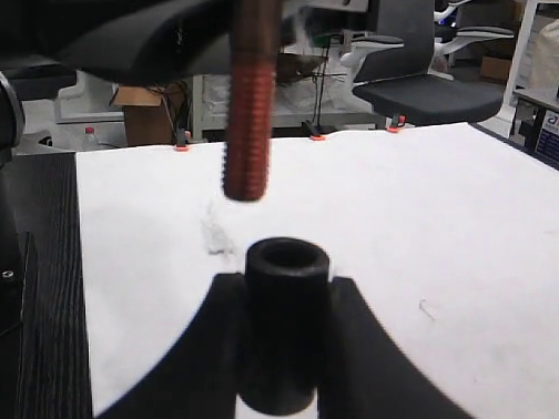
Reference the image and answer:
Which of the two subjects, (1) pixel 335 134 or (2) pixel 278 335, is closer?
(2) pixel 278 335

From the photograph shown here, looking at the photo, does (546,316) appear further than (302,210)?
No

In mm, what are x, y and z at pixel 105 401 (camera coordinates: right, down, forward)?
(-104, 115, 340)

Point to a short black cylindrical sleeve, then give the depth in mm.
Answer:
[281,363], 113 mm

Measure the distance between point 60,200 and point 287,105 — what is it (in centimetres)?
208.4

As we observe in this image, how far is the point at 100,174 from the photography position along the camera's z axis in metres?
0.625

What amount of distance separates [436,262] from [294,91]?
7.304 feet

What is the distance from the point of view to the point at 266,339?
0.368 feet

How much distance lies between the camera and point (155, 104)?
223.9 centimetres

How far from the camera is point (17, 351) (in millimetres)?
367

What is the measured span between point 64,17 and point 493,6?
13.132 ft

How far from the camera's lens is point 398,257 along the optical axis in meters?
0.500

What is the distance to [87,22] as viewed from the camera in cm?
11.8

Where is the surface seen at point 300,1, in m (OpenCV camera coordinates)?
(0.004, -0.038, 0.097)

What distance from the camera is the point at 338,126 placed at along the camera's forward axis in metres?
2.624

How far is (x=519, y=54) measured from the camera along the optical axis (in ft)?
10.878

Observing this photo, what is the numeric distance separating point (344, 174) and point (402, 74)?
1.793 m
